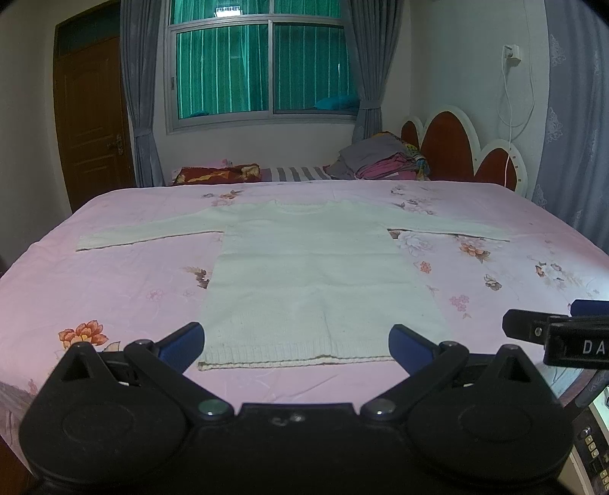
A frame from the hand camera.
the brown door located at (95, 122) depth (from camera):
6 ft.
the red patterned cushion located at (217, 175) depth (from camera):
5 ft.
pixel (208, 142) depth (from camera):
7 ft.
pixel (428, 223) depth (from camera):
2 ft.
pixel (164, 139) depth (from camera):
6 ft.
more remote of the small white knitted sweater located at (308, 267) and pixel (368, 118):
Pixel (368, 118).
